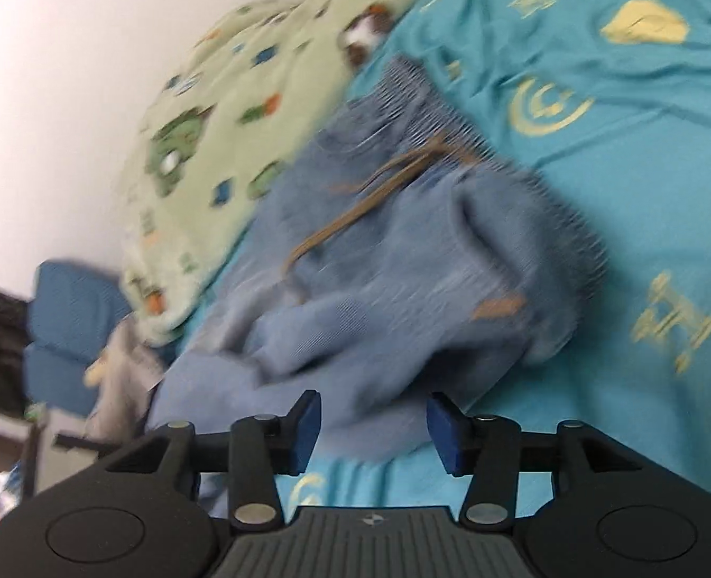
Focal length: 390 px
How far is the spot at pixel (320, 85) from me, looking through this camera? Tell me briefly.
Depth: 19.8 in.
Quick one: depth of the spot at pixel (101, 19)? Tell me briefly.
Estimated at 30.8 in.
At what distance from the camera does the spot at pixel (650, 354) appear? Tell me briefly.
I'd estimate 5.7 in.
